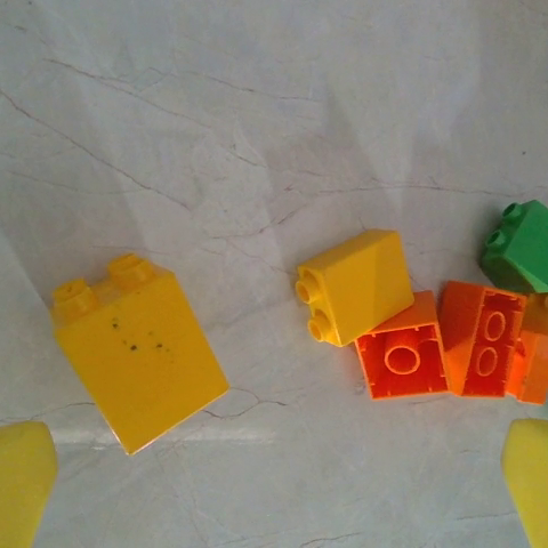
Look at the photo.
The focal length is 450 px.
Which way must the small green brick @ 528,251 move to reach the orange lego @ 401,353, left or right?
left

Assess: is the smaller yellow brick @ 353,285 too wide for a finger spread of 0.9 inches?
yes

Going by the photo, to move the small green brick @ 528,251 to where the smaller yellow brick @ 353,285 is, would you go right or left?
left

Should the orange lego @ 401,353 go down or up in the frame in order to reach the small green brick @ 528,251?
up

